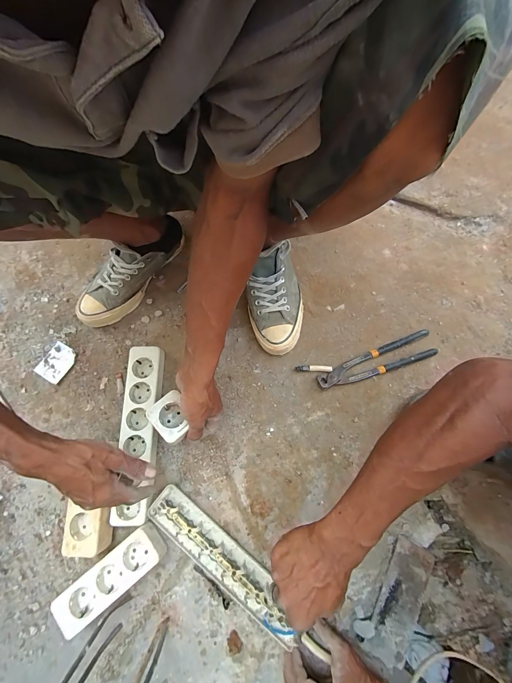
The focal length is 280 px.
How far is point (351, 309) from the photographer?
1.830 ft

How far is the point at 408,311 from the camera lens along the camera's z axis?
552 mm

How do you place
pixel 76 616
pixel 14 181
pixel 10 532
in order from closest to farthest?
pixel 14 181 < pixel 76 616 < pixel 10 532

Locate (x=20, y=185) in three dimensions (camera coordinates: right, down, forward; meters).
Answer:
(-0.241, -0.159, 0.290)

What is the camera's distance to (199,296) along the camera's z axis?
1.128 feet

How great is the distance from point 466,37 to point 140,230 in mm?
466

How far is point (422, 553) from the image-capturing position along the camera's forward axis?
0.455 metres

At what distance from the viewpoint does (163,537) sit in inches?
18.03

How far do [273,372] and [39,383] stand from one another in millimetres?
447

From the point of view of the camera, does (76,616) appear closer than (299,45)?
No

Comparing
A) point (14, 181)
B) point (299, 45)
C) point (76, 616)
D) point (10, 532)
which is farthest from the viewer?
point (10, 532)

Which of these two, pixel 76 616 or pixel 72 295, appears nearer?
pixel 76 616

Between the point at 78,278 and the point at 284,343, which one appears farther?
the point at 78,278

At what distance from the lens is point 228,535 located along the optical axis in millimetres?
454

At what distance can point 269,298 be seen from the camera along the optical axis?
516 millimetres

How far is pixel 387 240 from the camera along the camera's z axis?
0.602 meters

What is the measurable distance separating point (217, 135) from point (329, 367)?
401mm

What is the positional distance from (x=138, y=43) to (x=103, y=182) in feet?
0.761

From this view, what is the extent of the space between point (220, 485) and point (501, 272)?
2.237 feet

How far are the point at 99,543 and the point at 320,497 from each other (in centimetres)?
34.5

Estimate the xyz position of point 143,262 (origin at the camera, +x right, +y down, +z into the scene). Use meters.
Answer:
(-0.207, -0.146, 0.525)

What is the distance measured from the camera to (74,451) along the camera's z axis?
32.0 centimetres

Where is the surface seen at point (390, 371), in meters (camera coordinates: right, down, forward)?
(0.244, 0.054, 0.514)
